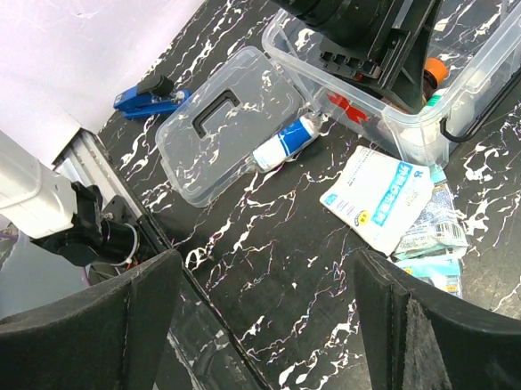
Distance from the claw tips to the orange cap at (436, 67) is estimated at 0.325 m.
The gap between the jaw tips and the white packet at (380, 193) is about 0.247 m.
